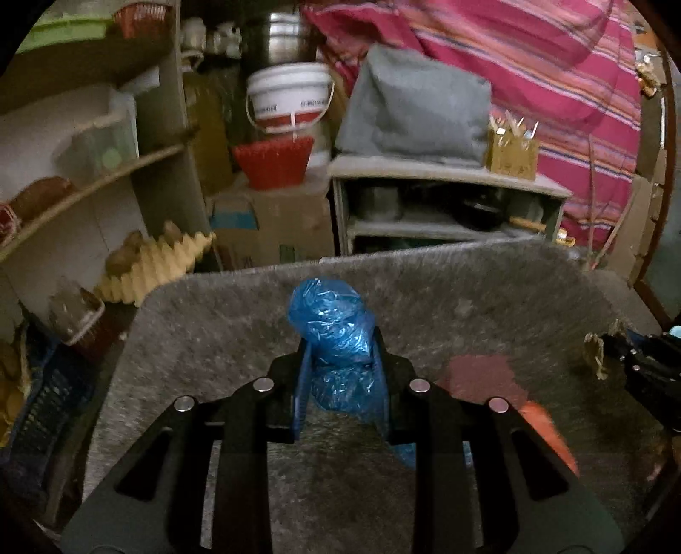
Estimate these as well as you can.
What distance separates point x=524, y=181 from the camera, in m? Round it. Leave out the unit.
Answer:
0.60
Check whether the distance from the camera to point x=213, y=248 is below 0.4 m.
Answer:
nope
Point x=420, y=126: less than 1.2 m from camera?
Answer:
yep
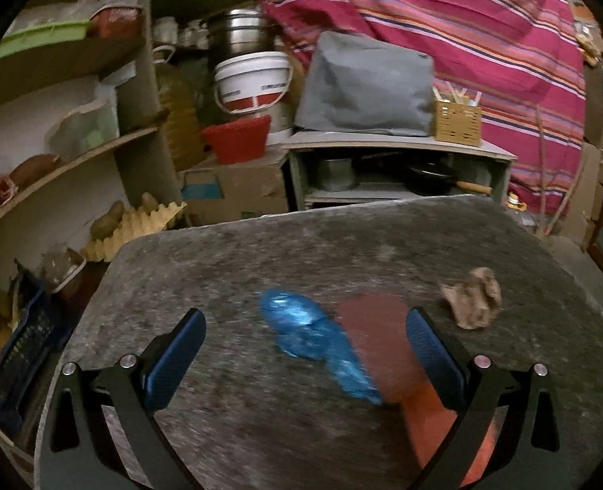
What distance separates point x=308, y=84 from the camera, in m? Round it. Leave out the unit.
Answer:
0.74
Check whether the distance from the camera to point x=276, y=252 is below 0.2 m.
Answer:
nope
Point x=410, y=363: less than 0.3 m from camera?
Answer:
yep
